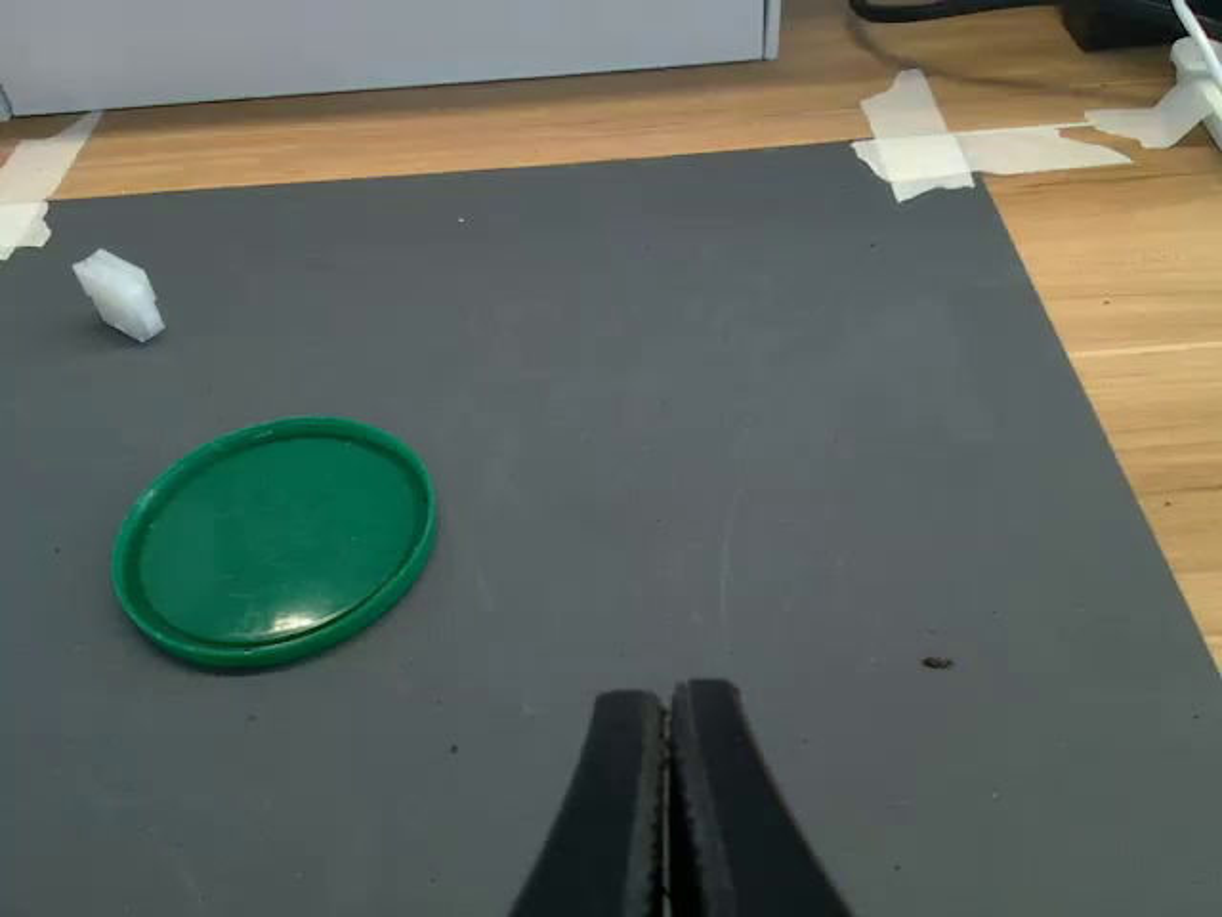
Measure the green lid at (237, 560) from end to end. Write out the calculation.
True size ≈ 8.7 cm
Edges: (130, 614), (422, 468)
Apparent size = √((422 - 130)² + (614 - 468)²) = 326 px
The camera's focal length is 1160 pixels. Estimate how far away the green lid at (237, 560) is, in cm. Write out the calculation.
Depth = focal length × true size / apparent size = 1160 × 8.7 / 326 = 31.0 cm
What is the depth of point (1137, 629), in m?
0.295
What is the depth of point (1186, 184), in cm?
43.7
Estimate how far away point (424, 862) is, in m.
0.261
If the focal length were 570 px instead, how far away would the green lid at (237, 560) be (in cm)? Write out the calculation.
Depth = focal length × true size / apparent size = 570 × 8.7 / 326 = 15.2 cm
